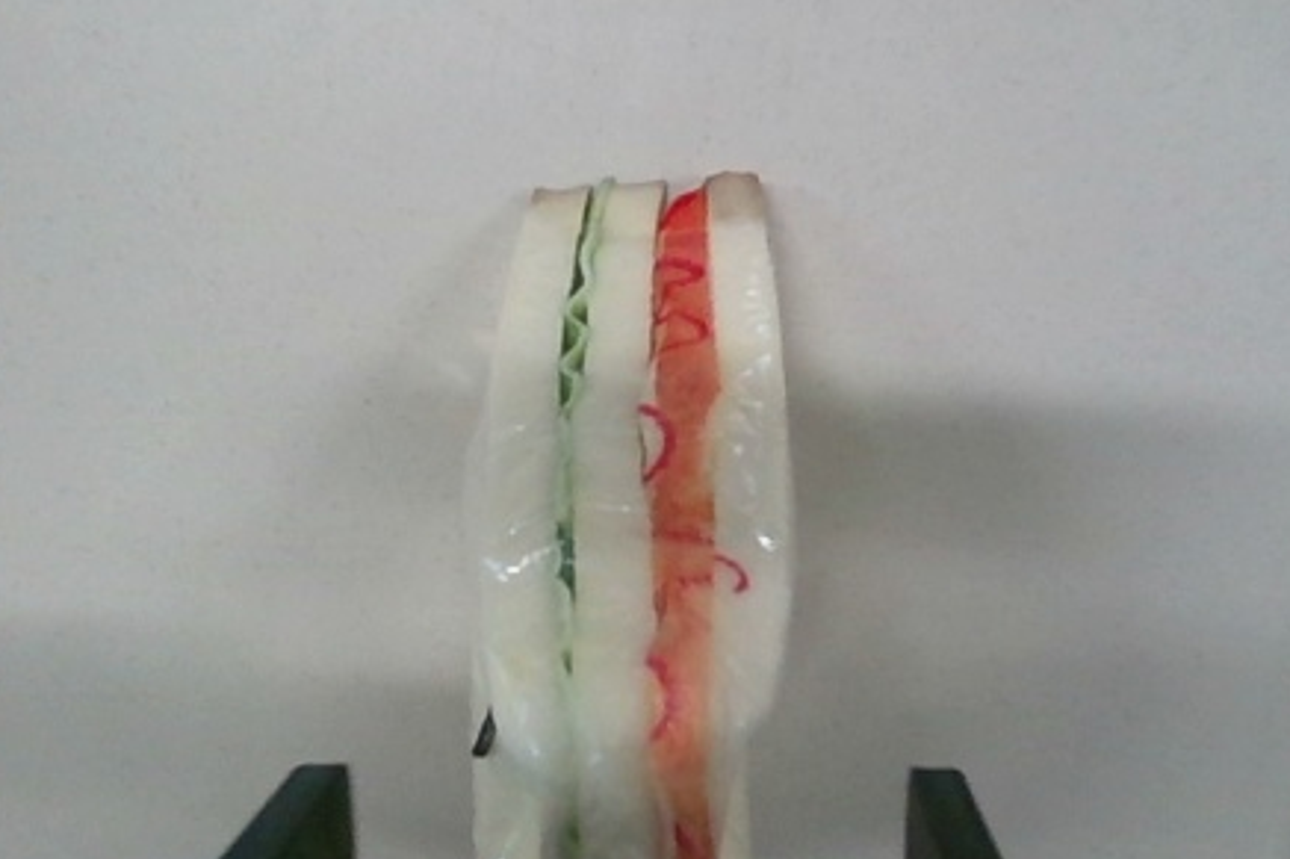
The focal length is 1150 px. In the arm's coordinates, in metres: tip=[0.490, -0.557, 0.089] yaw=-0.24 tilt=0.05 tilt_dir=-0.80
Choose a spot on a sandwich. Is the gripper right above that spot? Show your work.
Sandwich: pixel (633, 630)
Spot straight below the gripper: (638, 788)
Error right in the picture: about 0.000 m
Error up in the picture: about 0.021 m
Picture right, in the arm's axes = (cos(yaw), sin(yaw)) = (cos(-0.24), sin(-0.24)) = (0.971, -0.238)
Picture up, in the arm's axes = (-sin(yaw), cos(yaw)) = (0.238, 0.971)
Move = error right * picture right + error up * picture up = 0.000 * (0.971, -0.238) + 0.021 * (0.238, 0.971) = (0.005, 0.020) m
New position = tip + move = (0.490, -0.557) + (0.005, 0.020) = (0.495, -0.537) m
Length of the move = sqrt(0.005^2 + 0.020^2) = 0.021 m
Lined up (within 0.02 m)? 0.021 >= 0.02, so no
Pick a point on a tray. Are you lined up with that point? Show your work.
Tray: pixel (125, 157)
Spot straight below the gripper: (638, 788)
Error right in the picture: about -0.099 m
Error up in the picture: about 0.094 m
Picture right, in the arm's axes = (cos(yaw), sin(yaw)) = (cos(-0.24), sin(-0.24)) = (0.971, -0.238)
Picture up, in the arm's axes = (-sin(yaw), cos(yaw)) = (0.238, 0.971)
Move = error right * picture right + error up * picture up = -0.099 * (0.971, -0.238) + 0.094 * (0.238, 0.971) = (-0.074, 0.115) m
New position = tip + move = (0.490, -0.557) + (-0.074, 0.115) = (0.416, -0.442) m
Length of the move = sqrt((-0.074)^2 + 0.115^2) = 0.137 m
Lined up (within 0.02 m)? 0.137 >= 0.02, so no
